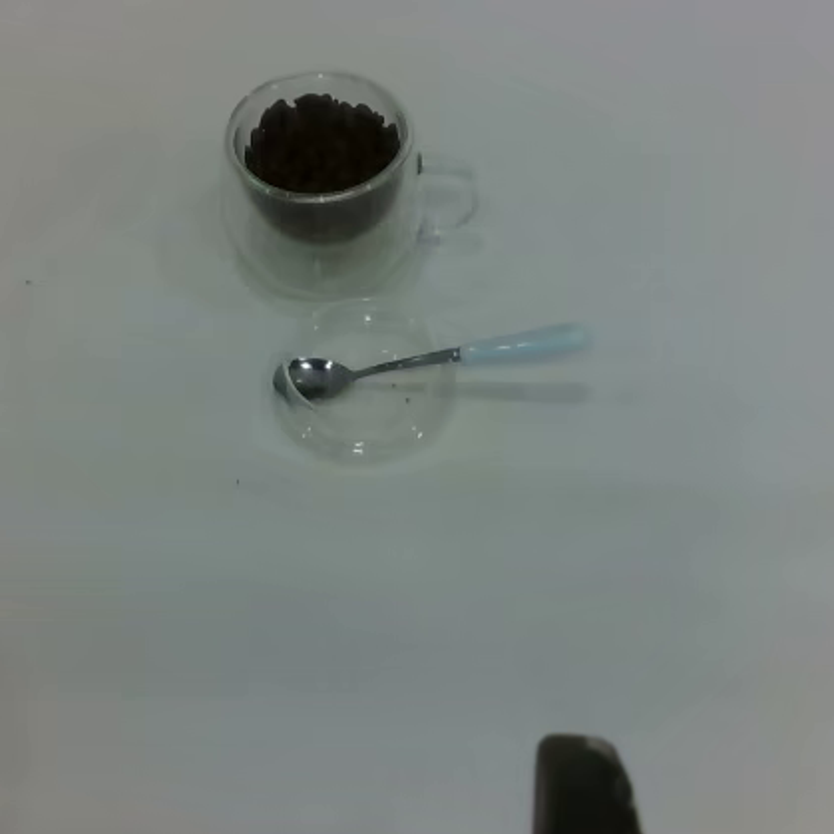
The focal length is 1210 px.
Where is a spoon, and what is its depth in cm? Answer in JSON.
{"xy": [321, 379], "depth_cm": 57.5}
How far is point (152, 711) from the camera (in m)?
0.492
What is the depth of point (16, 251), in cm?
62.6
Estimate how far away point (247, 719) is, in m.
0.489
